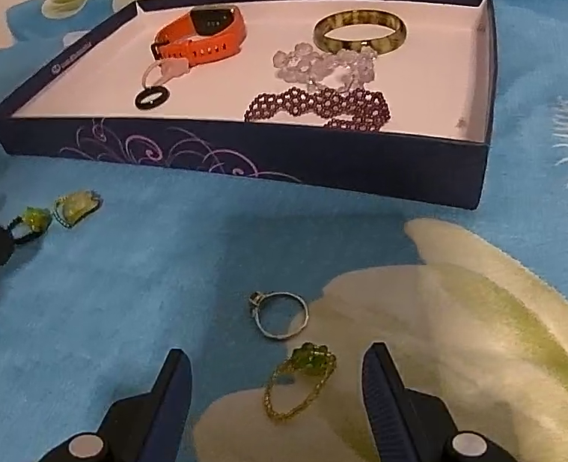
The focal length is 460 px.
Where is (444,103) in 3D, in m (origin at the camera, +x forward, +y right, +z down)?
(0.220, 0.082, -0.066)

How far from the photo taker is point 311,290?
158 mm

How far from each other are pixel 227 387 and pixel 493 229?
11.1 centimetres

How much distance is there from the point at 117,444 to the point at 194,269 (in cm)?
10.0

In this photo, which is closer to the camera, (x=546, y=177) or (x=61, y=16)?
(x=546, y=177)

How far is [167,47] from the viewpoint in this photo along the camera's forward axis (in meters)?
0.291

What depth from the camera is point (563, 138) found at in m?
0.190

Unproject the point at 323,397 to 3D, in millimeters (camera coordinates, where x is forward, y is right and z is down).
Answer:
(130, 12, 49)

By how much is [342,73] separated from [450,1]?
0.106m

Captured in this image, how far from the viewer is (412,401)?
91 mm

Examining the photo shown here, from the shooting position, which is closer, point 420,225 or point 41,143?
point 420,225

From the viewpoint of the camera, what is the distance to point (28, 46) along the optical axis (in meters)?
0.451

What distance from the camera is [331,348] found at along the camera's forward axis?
0.462 feet

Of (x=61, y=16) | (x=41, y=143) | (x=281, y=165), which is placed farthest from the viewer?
(x=61, y=16)

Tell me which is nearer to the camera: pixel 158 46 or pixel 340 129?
pixel 340 129

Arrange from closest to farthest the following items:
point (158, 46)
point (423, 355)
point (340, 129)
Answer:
point (423, 355)
point (340, 129)
point (158, 46)

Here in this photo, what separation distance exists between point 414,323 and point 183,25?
0.954 feet

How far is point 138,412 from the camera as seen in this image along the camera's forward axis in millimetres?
87

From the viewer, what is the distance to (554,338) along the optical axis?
125 mm

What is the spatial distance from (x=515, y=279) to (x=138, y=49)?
1.070ft

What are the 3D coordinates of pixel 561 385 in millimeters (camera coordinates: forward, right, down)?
(114, 84, 45)

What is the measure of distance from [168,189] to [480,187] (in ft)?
0.452

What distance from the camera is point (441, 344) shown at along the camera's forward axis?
133mm
